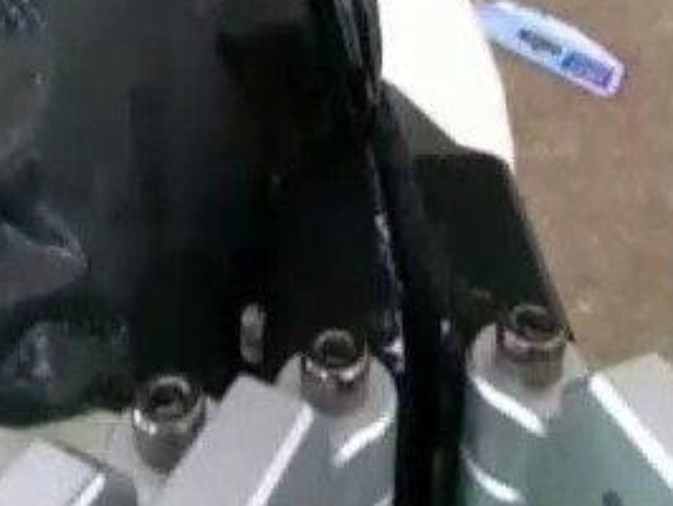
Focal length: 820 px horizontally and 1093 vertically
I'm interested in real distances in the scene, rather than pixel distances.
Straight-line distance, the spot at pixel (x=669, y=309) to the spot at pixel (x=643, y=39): 12.9 cm.
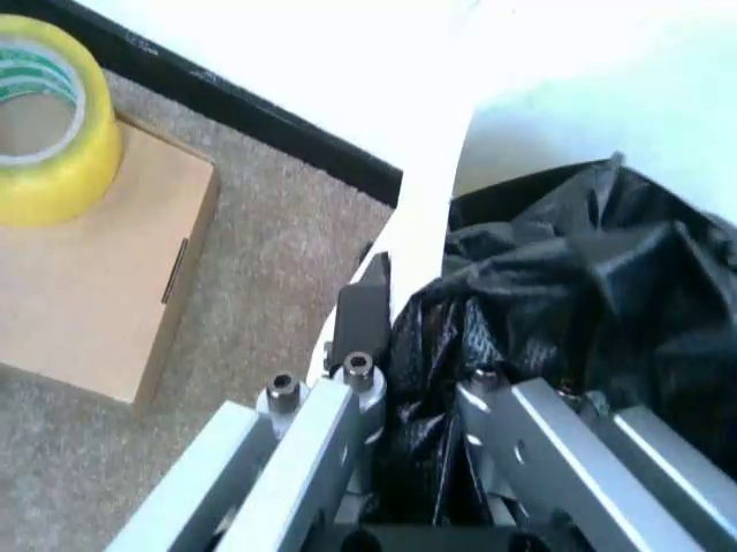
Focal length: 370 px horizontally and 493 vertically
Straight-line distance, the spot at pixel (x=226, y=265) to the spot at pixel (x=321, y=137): 15.1 cm.
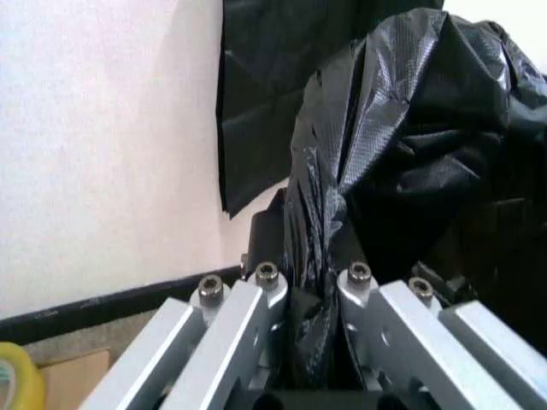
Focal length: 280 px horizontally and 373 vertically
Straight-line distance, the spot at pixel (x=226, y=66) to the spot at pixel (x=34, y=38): 19.1 cm.
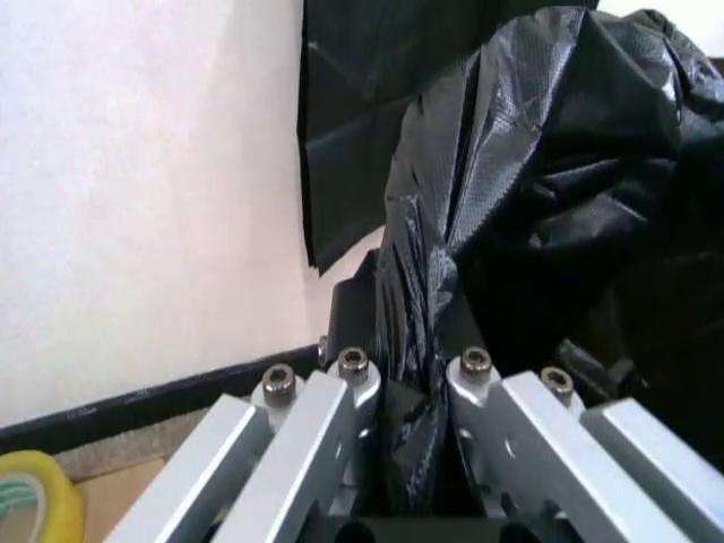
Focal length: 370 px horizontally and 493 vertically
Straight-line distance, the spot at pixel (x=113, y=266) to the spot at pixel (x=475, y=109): 38.0 cm.
